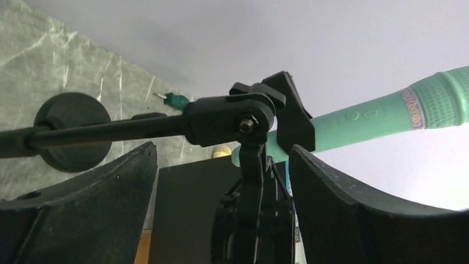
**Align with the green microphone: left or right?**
right

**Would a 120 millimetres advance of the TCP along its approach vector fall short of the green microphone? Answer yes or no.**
no

